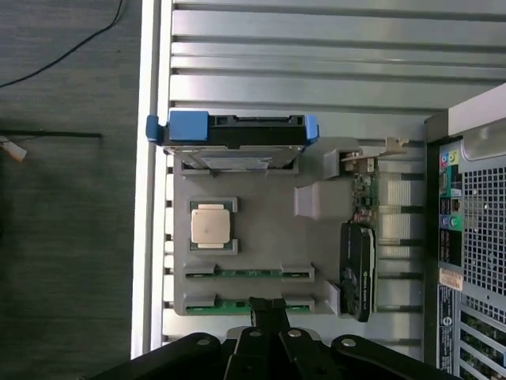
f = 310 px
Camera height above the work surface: 366 mm.
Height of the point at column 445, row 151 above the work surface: 24 mm.
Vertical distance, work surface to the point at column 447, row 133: 50 mm.
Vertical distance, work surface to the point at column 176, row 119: 156 mm.
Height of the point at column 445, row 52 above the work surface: 0 mm.
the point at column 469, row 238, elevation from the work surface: 57 mm.
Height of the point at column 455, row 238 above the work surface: 37 mm.
